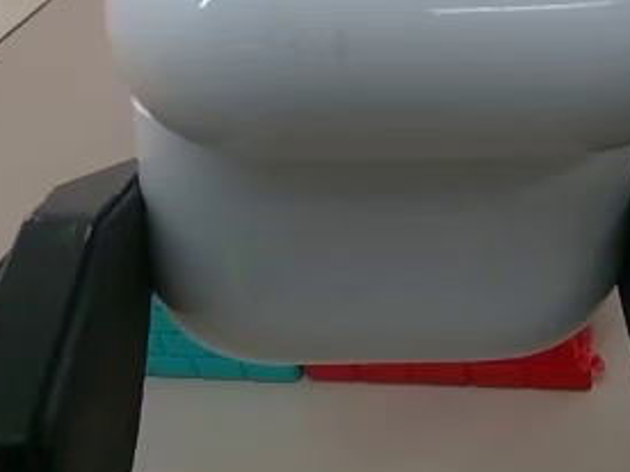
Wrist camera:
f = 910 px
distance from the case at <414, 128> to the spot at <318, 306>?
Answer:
25 mm
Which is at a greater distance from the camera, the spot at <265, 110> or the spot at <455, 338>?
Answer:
The spot at <455, 338>
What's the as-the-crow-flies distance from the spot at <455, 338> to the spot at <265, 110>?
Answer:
36 mm
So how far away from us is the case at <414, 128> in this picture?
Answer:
76 mm
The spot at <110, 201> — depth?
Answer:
85 mm
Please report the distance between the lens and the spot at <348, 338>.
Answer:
96 mm
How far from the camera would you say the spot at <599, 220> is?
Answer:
89 mm
